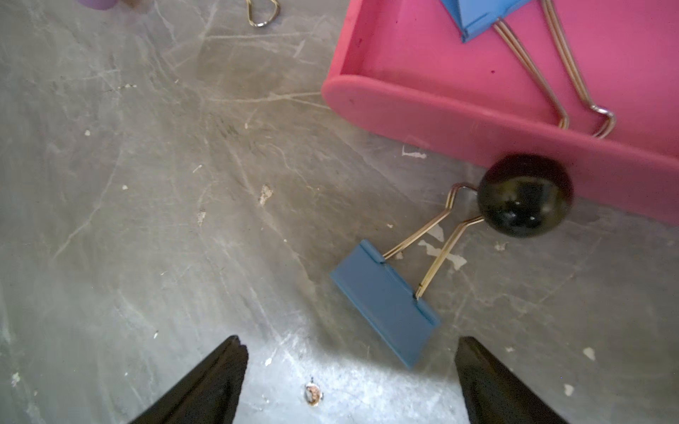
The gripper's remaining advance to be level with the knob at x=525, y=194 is 18 mm.
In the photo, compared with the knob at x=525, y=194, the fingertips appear lower.
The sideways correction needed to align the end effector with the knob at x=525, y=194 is 64 mm right.
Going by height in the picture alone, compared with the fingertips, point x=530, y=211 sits higher.
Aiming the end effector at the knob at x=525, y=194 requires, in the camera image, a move up.
